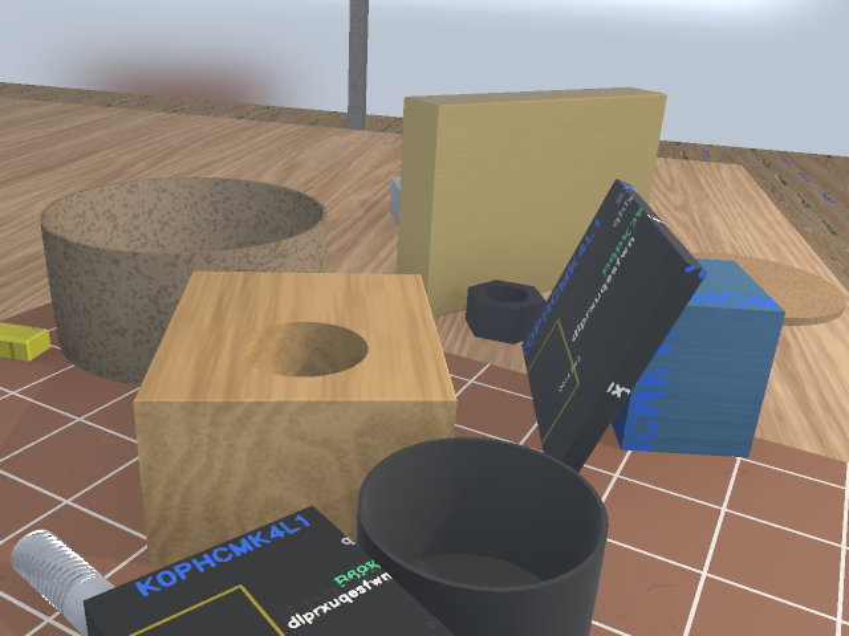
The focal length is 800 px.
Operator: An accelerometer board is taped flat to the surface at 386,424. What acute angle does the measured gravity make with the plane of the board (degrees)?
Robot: 0 degrees
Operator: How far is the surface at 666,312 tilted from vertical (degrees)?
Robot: 1 degree
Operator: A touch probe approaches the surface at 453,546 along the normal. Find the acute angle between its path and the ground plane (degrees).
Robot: 1 degree
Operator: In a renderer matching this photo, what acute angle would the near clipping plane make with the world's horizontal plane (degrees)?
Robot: 67 degrees
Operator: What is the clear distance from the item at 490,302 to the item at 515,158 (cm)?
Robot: 0.8 cm
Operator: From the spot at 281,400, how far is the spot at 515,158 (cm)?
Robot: 21.5 cm
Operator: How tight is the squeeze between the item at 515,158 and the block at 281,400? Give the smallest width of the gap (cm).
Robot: 7.7 cm
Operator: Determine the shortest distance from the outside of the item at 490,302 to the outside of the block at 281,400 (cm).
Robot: 6.6 cm
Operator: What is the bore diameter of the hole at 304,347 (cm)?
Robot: 3.6 cm
